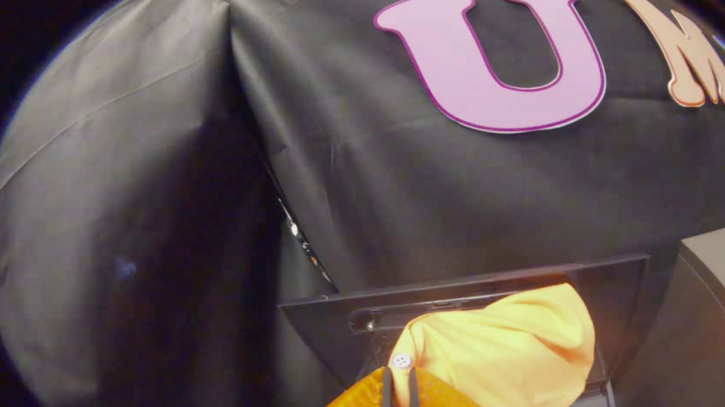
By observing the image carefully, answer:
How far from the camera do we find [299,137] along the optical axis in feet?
1.392

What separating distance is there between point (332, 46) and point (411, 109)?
0.172 metres

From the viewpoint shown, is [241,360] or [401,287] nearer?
[401,287]

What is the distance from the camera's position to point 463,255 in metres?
0.432

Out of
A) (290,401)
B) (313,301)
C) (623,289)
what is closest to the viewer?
(623,289)

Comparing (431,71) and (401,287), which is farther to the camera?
(431,71)

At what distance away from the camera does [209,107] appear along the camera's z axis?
33.3 cm

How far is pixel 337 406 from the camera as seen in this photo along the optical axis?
85mm

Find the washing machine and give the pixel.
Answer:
(673, 363)

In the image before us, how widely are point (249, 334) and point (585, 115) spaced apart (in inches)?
23.06

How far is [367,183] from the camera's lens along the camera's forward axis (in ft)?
1.446

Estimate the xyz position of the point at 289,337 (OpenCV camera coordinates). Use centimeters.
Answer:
(-12.1, 22.9, 38.1)

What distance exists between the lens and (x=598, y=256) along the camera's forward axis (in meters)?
0.340

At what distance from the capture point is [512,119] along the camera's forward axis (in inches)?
13.26

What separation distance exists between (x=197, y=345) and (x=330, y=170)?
343 mm

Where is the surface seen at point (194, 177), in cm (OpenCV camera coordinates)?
(-21.0, -4.8, 31.0)

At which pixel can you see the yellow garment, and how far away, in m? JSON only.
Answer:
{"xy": [509, 354], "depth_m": 0.110}

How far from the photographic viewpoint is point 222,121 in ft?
1.175

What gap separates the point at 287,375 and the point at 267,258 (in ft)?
0.700
